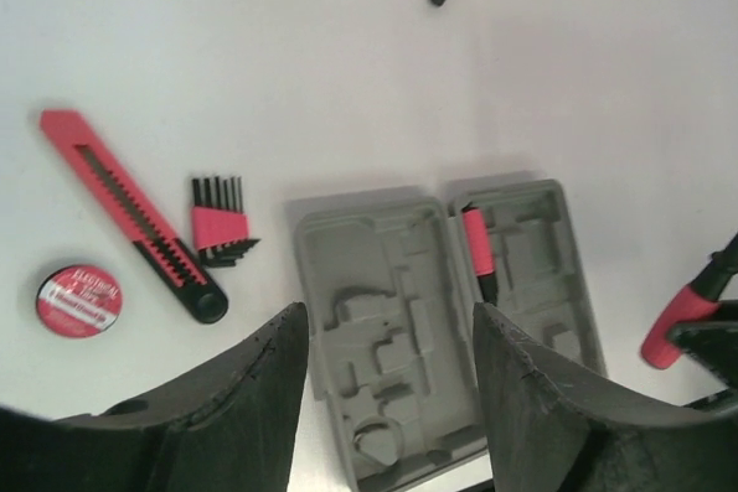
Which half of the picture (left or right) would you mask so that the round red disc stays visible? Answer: right
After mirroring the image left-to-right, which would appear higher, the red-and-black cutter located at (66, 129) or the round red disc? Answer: the red-and-black cutter
